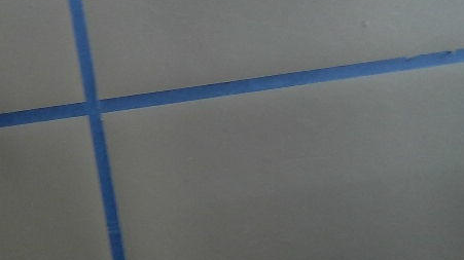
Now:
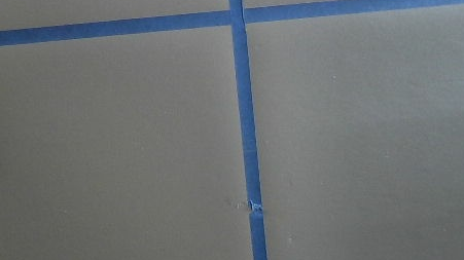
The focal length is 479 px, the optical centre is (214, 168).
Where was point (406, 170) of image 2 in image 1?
[266, 243]
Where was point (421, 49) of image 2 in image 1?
[272, 129]
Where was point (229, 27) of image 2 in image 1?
[86, 117]
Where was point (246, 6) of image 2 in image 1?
[100, 97]
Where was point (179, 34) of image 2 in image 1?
[39, 127]
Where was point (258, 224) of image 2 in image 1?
out of view
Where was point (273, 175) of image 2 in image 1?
[137, 253]
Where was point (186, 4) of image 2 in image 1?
[44, 99]
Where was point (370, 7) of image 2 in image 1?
[220, 92]
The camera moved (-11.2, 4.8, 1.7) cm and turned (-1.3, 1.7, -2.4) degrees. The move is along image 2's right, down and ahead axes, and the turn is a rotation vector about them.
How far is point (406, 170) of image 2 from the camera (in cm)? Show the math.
Same point in image 1: (266, 243)
Lens distortion: small
Without the rotation = (266, 243) rotated by (1.3, -1.7, 2.4) degrees = (249, 234)
Disparity in x = 249 - 406 = -157 px
Pixels from centre = 249 - 214 = 35 px
Depth = (focal length × move right - pixels from centre × move ahead) / disparity = (479 × (-11.2) - 35 × 1.7) / (-157) = (-5364.8 - 59.5) / (-157) = -5424.3 / (-157) = 34.5 cm
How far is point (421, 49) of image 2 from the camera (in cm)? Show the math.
Same point in image 1: (272, 129)
Lens distortion: small
Without the rotation = (272, 129) rotated by (1.3, -1.7, 2.4) degrees = (260, 120)
Disparity in x = 260 - 421 = -161 px
Pixels from centre = 260 - 214 = 46 px
Depth = (focal length × move right - pixels from centre × move ahead) / disparity = (479 × (-11.2) - 46 × 1.7) / (-161) = (-5364.8 - 78.2) / (-161) = -5443 / (-161) = 33.8 cm
